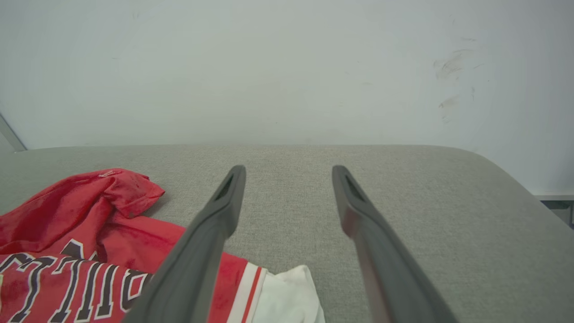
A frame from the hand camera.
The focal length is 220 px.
Q1. Work out how far the point at x=458, y=232 is from the camera's viewpoint.
A1. 0.233 m

Q2. Please tell me whether the point at x=91, y=248 or the point at x=114, y=175 is farther from the camera.
A2. The point at x=114, y=175

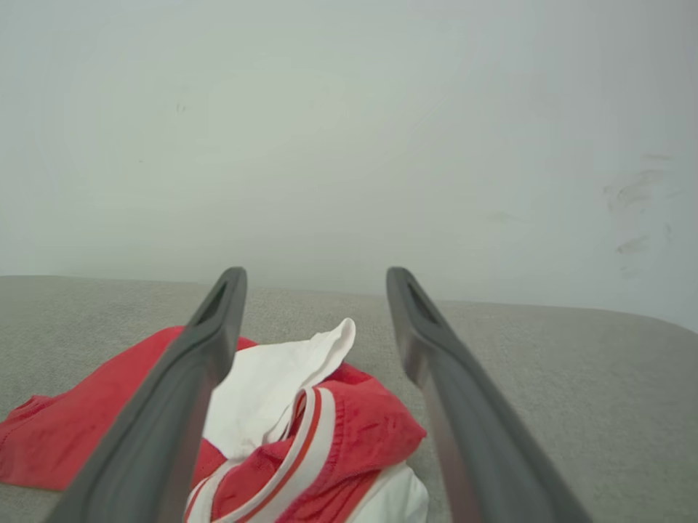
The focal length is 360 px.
Q3. Work out how far the point at x=94, y=434 is from the camera's viewpoint.
A3. 0.220 m

Q4. Please tell me whether the point at x=610, y=220 or the point at x=74, y=303 is farther from the camera.
A4. The point at x=610, y=220

